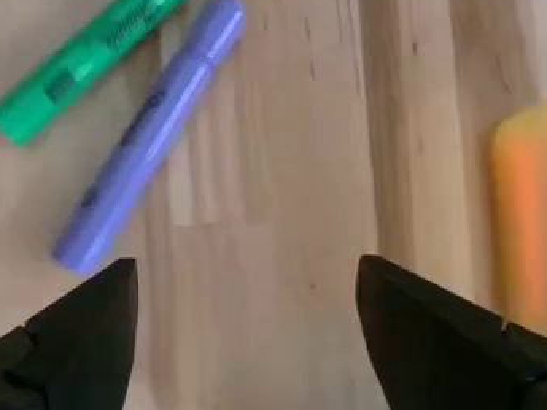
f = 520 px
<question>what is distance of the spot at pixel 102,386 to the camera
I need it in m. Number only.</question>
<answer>0.078</answer>
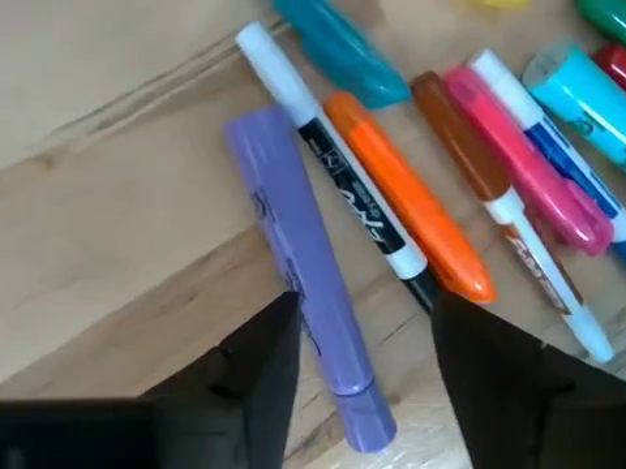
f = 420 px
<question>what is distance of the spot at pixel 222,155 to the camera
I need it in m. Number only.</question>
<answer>0.125</answer>
